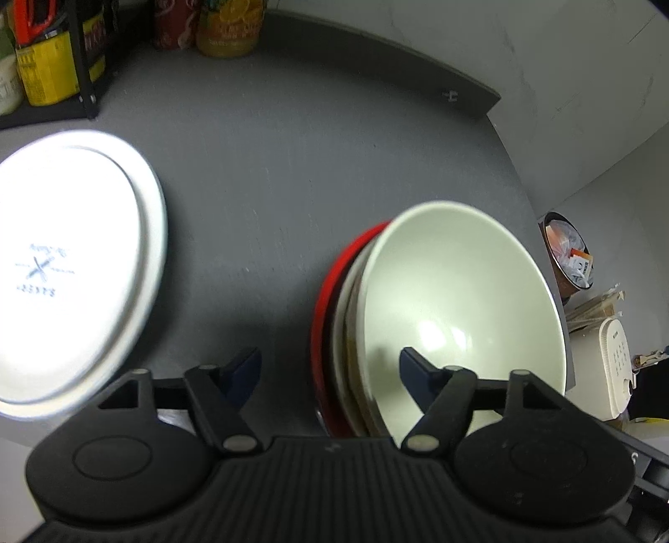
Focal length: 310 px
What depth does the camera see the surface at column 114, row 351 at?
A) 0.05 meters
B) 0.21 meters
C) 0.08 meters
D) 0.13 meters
D

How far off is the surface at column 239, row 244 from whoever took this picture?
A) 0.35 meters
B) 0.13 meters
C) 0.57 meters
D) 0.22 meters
D

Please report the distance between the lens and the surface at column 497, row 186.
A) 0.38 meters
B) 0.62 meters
A

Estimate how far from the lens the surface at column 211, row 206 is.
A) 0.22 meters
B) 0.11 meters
A

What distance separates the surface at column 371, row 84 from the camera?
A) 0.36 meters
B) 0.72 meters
A

